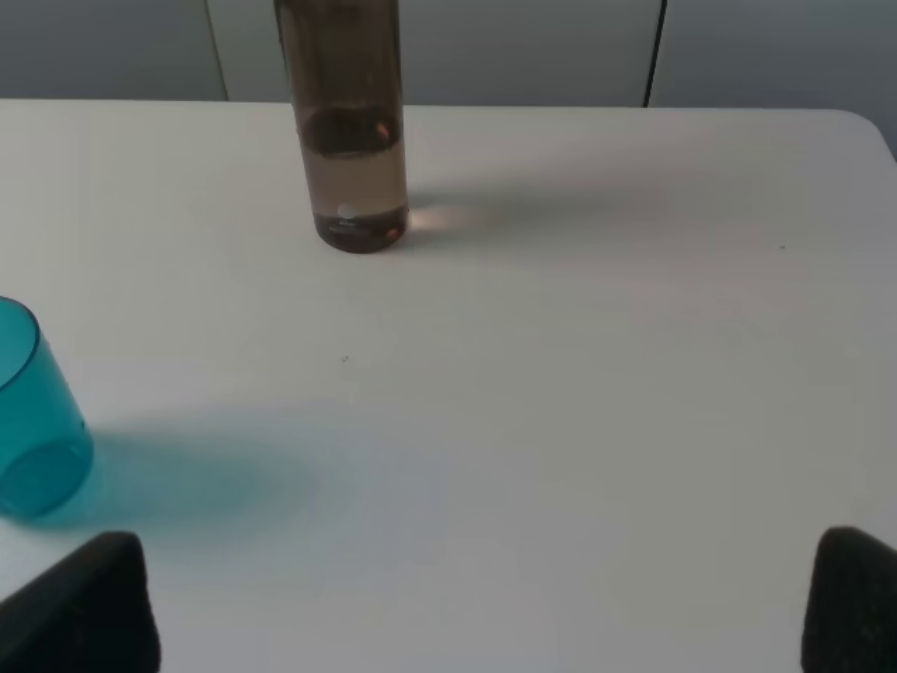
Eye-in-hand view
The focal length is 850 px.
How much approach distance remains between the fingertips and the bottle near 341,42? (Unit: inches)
14.5 inches
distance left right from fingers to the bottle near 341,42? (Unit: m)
0.048 metres left
